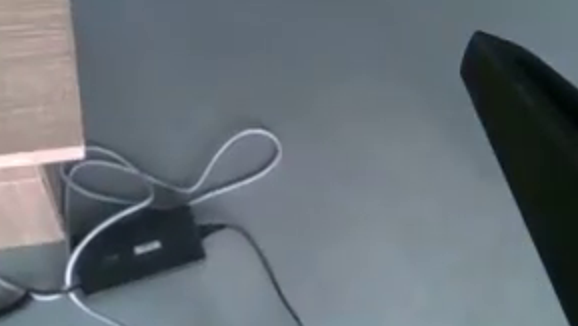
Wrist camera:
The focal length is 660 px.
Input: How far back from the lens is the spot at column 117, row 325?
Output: ~100.8 centimetres
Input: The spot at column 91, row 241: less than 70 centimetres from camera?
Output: No
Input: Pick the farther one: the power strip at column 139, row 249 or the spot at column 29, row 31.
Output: The power strip at column 139, row 249
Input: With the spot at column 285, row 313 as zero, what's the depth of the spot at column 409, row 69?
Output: ~17.6 centimetres
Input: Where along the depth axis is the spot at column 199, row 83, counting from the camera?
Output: ~115.5 centimetres
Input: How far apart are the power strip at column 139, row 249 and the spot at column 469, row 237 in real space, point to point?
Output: ~59.6 centimetres
